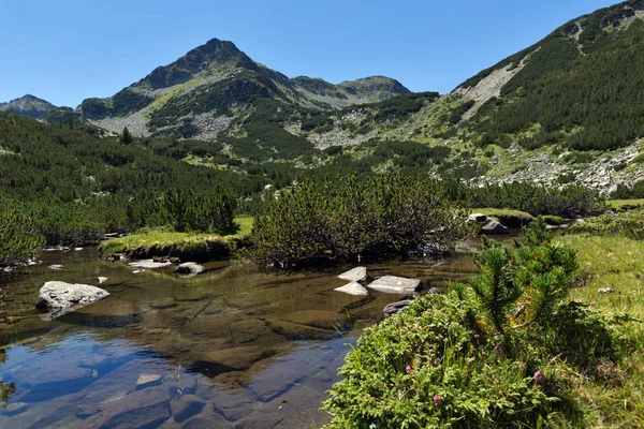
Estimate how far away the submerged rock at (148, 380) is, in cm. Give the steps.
Edge pixels: (137, 379), (160, 379)
Actual size ≈ 37.2 cm
Size in the image = 160 - 137 = 23 px
Focal length ≈ 380 px
Distance = focal length · actual size / size in the image = 380 · 37.2 / 23 = 614.6 cm
